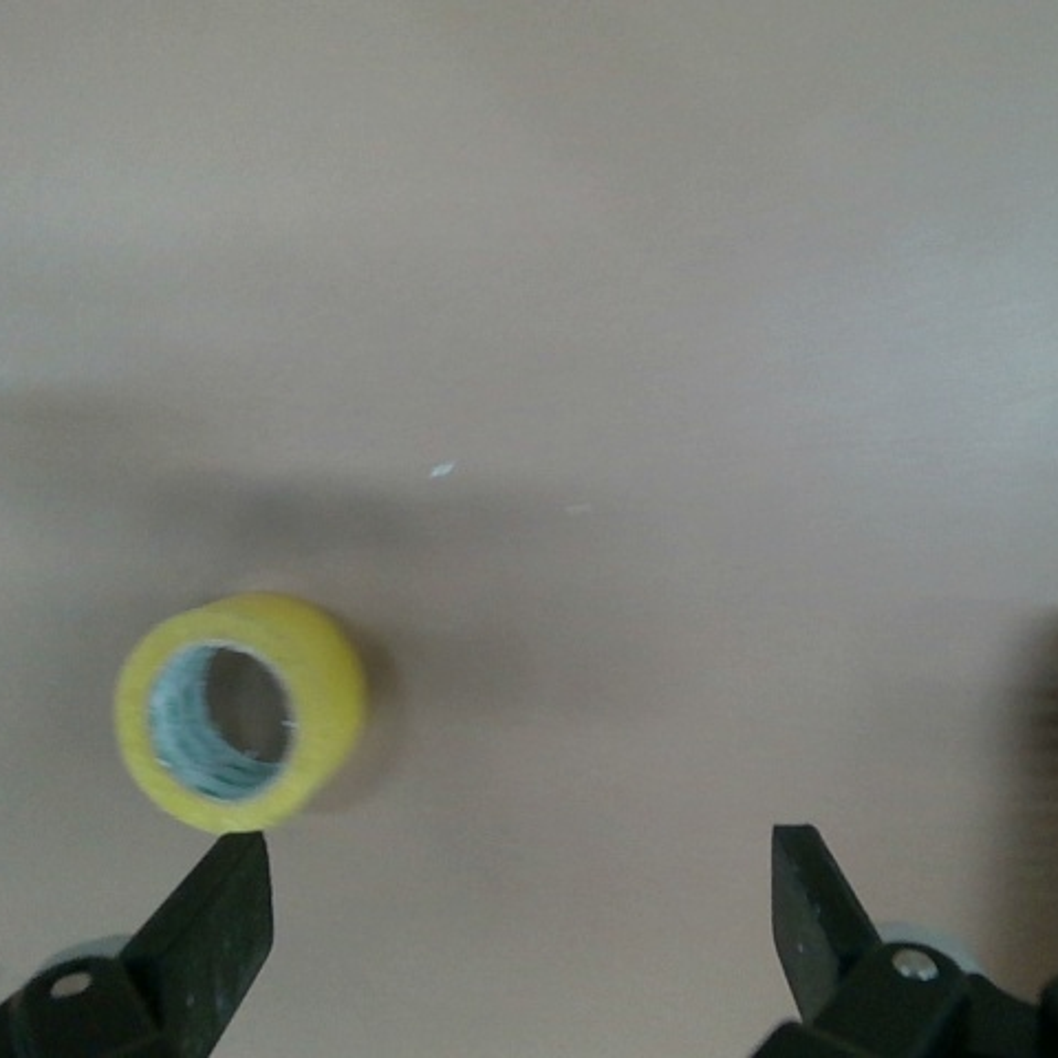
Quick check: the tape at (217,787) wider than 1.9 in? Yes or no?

Yes

